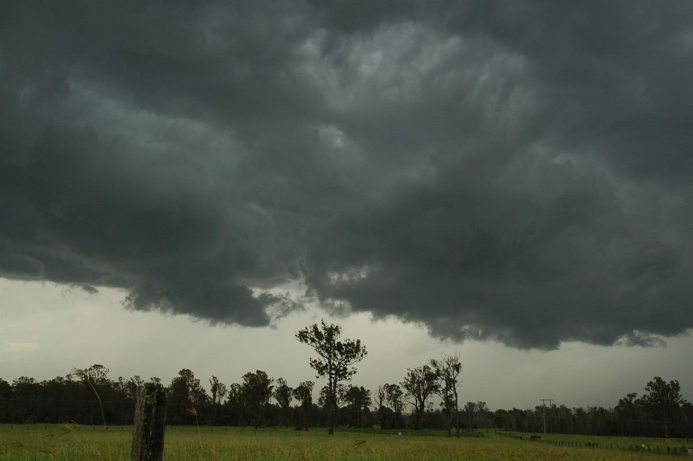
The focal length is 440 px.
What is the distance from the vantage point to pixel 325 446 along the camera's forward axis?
29.8 metres

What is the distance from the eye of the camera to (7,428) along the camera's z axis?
53406 mm

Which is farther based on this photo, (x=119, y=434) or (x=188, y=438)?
(x=119, y=434)

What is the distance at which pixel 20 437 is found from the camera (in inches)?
1299

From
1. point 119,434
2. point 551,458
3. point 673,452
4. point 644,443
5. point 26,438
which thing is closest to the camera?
point 551,458

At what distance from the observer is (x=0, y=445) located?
24141mm

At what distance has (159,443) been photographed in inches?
189

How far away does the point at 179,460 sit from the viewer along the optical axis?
15445 millimetres

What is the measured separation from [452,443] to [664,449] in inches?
1525

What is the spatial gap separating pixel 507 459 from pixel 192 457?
54.9 feet

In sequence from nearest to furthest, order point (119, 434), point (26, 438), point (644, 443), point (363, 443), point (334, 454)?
point (363, 443) → point (334, 454) → point (26, 438) → point (119, 434) → point (644, 443)

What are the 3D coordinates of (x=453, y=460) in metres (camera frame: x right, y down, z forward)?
(5.39, 11.61, 22.23)

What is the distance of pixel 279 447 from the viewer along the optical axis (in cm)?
2650

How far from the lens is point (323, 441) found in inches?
1750

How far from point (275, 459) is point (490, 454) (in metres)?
18.1

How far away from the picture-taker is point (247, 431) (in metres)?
70.4

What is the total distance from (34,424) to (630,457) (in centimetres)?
8455

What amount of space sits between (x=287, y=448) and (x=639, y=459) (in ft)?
91.8

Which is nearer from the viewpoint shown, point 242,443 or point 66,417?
point 242,443

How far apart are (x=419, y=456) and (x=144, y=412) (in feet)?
69.7

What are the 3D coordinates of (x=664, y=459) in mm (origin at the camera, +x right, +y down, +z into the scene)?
(27752, 19989, 38375)

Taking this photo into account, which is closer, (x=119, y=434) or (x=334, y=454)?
(x=334, y=454)

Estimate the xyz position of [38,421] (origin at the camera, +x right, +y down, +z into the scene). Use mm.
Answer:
(-55280, 34245, 78875)
